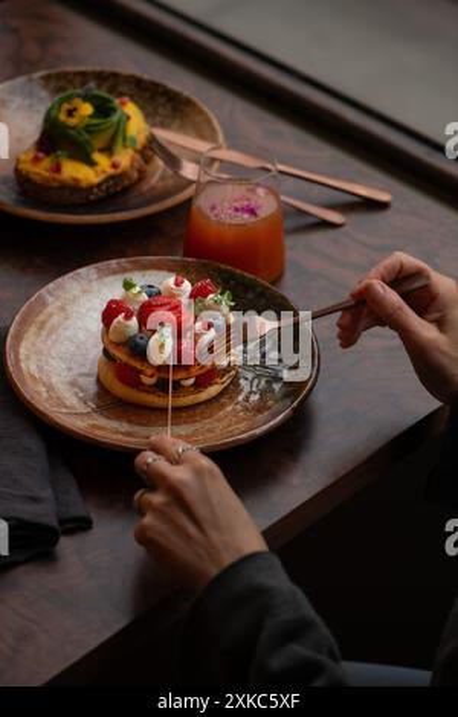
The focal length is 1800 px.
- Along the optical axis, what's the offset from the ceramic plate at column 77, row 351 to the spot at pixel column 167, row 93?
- 1.0 feet
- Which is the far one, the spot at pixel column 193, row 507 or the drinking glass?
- the drinking glass
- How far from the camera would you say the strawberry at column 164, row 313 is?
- 4.7 feet
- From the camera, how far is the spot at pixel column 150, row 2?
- 6.5 feet
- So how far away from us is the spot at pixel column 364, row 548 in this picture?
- 6.3 feet
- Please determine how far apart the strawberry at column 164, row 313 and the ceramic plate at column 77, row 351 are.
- 0.4 feet
